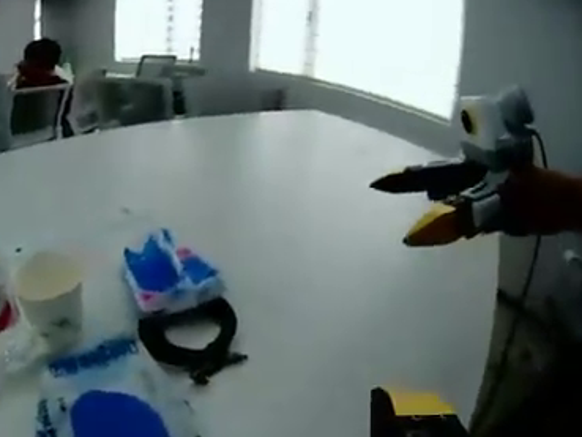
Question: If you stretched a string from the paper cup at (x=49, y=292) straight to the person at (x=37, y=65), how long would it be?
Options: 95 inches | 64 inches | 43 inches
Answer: 95 inches

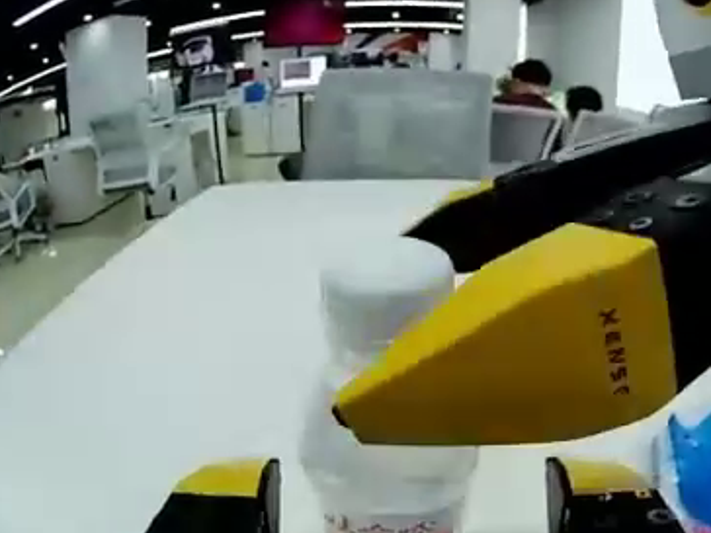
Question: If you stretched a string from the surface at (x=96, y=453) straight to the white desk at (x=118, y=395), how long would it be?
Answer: 3 inches

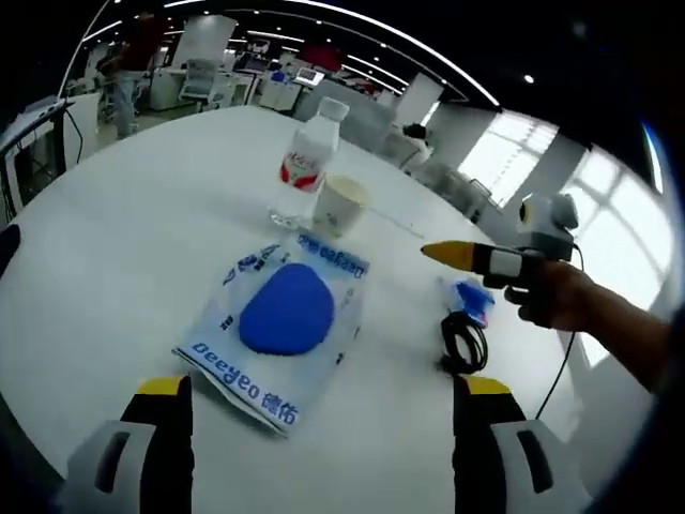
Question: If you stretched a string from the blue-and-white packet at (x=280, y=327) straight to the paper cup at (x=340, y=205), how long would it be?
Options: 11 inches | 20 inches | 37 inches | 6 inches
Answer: 6 inches

